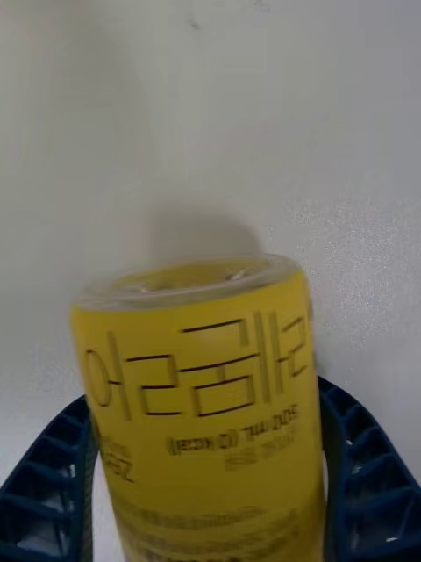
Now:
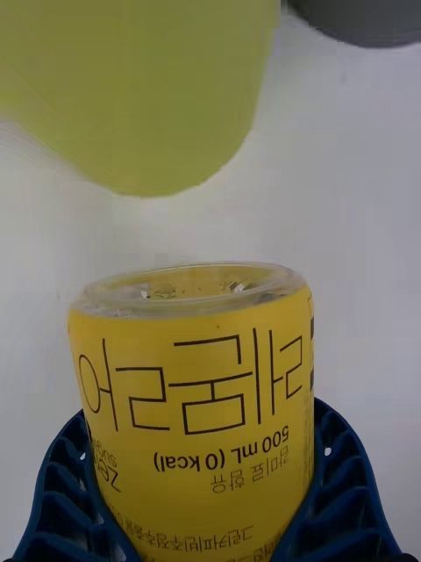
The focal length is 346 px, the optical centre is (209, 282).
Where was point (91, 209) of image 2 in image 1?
out of view
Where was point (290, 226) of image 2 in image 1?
[367, 71]
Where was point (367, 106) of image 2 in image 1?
out of view
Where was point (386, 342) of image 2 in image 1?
out of view
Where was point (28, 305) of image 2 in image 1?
out of view
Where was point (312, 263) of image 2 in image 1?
[401, 160]
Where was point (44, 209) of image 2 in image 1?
out of view
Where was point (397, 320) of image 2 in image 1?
out of view
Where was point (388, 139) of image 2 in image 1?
out of view
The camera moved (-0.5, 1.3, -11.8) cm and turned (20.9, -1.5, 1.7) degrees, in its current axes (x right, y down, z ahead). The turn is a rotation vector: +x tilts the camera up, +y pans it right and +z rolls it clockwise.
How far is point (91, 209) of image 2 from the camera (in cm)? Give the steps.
Match in image 1: out of view, so can't triangulate
Depth ≈ 26.1 cm
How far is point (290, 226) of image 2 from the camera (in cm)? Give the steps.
Match in image 1: (367, 71)
Lens distortion: small
Without the rotation = (367, 71) rotated by (-20.9, 1.5, -1.7) degrees = (352, 213)
Shift in x = 352 − 290 = 62 px
Pixels from centre = 352 − 209 = 143 px
Depth = (focal length × move right − pixels from centre × move ahead) / shift = (346 × (-0.5) − 143 × (-11.8)) / 62 = (-173 − (-1687.4)) / 62 = 1514.4 / 62 = 24.4 cm
